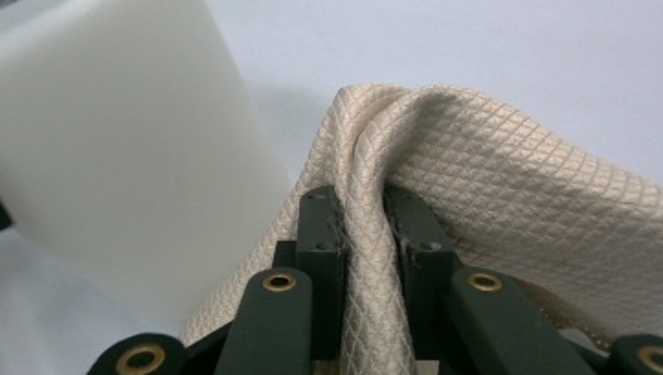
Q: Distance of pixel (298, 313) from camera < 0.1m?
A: Yes
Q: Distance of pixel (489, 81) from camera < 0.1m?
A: No
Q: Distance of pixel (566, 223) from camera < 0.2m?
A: Yes
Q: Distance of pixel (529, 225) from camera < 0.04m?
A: No
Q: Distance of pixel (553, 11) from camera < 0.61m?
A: Yes
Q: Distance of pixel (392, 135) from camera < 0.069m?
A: No
